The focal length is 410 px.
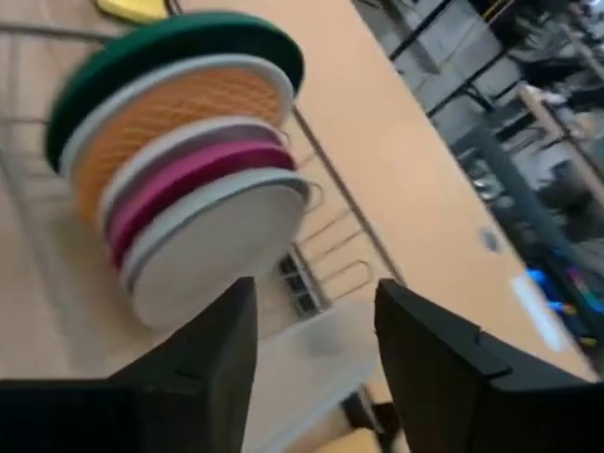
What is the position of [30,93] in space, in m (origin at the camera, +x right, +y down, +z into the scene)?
(-0.313, -0.153, 0.450)

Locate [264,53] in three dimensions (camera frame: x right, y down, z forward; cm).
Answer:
(-3.2, -14.8, 34.8)

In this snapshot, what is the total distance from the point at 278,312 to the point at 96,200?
0.253 metres

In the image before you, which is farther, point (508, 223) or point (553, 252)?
point (508, 223)

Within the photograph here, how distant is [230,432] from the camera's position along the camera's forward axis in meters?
0.076

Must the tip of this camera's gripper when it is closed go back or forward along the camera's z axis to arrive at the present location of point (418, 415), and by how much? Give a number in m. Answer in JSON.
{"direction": "back", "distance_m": 0.028}

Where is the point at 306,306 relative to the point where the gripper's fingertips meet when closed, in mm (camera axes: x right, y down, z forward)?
(1, 85, 422)

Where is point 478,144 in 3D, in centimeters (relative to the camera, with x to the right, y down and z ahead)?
(105.0, -49.1, 248.4)

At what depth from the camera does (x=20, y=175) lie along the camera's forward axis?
15.64 inches

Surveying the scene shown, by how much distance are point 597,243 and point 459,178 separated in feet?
6.358

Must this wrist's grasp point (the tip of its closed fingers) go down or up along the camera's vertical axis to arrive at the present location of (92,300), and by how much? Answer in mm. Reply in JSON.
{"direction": "down", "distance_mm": 52}

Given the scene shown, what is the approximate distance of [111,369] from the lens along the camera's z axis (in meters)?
0.360

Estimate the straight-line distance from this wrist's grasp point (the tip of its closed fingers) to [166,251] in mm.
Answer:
245

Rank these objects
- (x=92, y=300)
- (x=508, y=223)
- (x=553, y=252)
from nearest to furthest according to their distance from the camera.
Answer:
1. (x=92, y=300)
2. (x=553, y=252)
3. (x=508, y=223)

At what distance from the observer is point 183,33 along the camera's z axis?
28.6 centimetres

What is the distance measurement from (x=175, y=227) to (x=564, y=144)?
2298mm

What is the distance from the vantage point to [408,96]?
120.8 cm

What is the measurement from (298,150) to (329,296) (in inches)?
10.81

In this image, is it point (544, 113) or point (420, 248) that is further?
point (544, 113)

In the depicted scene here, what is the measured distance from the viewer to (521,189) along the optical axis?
7.804 ft

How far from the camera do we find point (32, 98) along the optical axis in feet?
1.470

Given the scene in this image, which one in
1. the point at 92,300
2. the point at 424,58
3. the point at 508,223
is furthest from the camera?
the point at 424,58

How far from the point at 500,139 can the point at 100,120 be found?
278.2 centimetres

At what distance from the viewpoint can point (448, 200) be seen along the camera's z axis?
1.006m

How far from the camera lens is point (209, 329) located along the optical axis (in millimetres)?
73

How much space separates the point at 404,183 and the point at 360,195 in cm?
18.5

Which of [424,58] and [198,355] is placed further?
[424,58]
